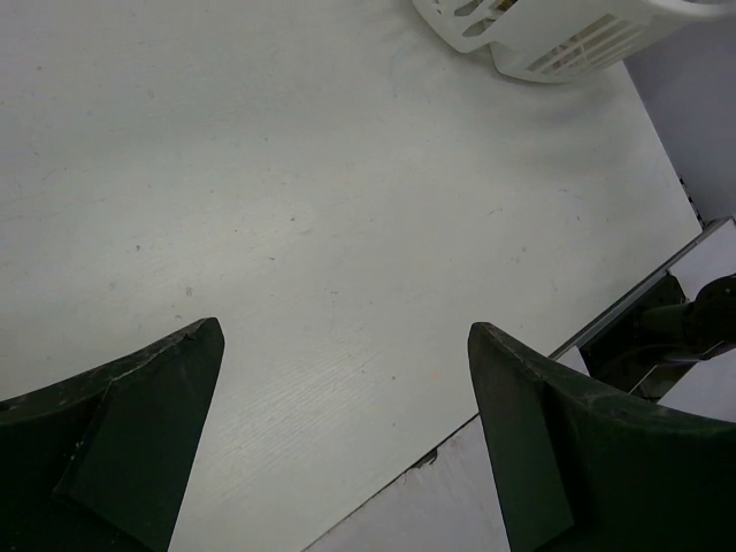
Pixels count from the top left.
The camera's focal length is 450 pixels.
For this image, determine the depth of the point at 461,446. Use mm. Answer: The camera is separated from the point at 461,446 by 391 mm.
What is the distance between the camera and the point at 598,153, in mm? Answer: The picture puts the point at 598,153 at a depth of 551 mm.
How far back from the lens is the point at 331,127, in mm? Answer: In this image, the depth of the point at 331,127 is roughly 393 mm.
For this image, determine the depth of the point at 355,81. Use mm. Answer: The picture puts the point at 355,81 at a depth of 413 mm.
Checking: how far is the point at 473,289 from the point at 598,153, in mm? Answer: Measured in 3D, the distance from the point at 473,289 to the point at 598,153 is 278 mm.
